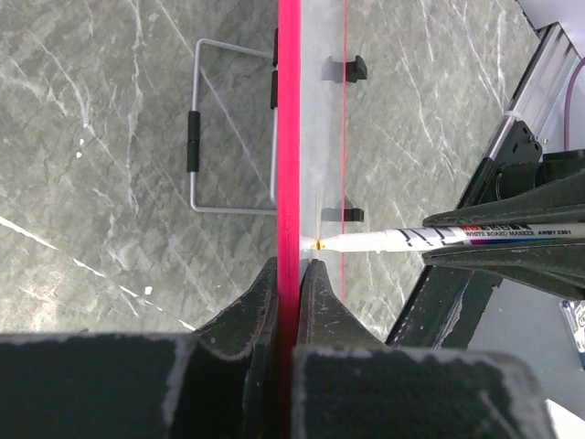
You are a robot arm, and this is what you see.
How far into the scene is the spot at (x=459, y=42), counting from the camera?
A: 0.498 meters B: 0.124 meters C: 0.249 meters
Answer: A: 0.498 meters
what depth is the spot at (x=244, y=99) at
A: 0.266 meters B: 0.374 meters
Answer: B: 0.374 meters
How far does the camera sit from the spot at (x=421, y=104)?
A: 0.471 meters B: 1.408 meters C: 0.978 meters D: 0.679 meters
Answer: A: 0.471 meters
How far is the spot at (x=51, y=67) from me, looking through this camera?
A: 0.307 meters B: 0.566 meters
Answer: A: 0.307 meters
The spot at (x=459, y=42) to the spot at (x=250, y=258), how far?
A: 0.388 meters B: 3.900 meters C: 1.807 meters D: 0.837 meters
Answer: A: 0.388 meters
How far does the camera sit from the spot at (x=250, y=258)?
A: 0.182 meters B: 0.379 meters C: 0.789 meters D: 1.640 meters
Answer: B: 0.379 meters
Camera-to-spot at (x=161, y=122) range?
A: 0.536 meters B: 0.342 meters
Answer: B: 0.342 meters
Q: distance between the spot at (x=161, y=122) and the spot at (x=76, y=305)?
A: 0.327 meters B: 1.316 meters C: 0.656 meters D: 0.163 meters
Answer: D: 0.163 meters
